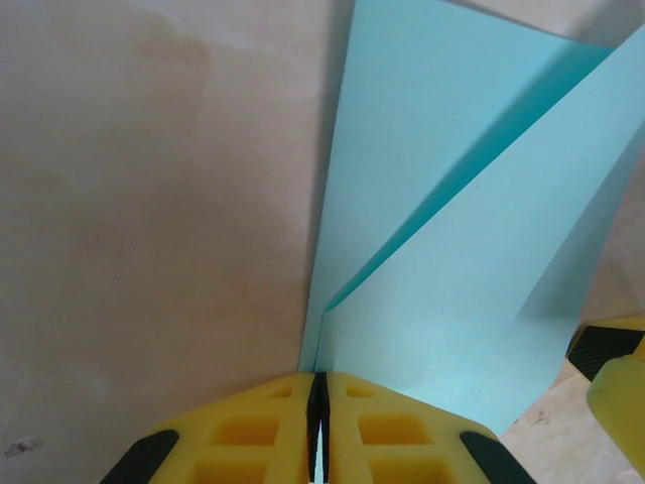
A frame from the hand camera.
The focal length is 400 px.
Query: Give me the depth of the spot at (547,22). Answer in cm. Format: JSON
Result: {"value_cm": 8.1}
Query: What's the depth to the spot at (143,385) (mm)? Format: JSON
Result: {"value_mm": 76}
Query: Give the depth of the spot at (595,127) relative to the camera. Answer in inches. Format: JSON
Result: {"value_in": 3.8}
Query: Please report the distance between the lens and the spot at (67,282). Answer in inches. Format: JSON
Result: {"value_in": 2.5}
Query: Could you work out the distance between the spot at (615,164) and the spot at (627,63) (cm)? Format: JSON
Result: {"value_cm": 2.6}
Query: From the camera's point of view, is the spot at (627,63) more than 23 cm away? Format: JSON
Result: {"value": false}
